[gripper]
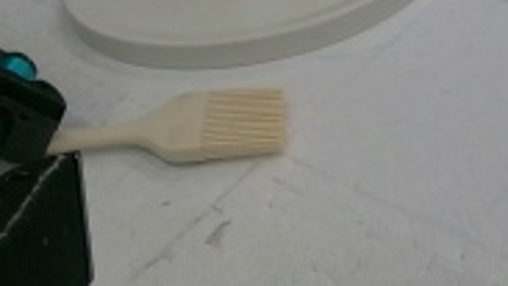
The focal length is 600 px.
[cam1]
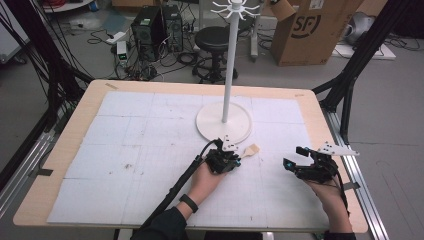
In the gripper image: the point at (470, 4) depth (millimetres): 266
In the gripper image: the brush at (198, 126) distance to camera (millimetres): 225
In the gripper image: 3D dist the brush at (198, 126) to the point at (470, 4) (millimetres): 134
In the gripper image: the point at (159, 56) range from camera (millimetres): 267
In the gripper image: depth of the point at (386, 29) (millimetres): 262
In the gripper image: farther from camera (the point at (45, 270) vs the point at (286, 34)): point at (286, 34)
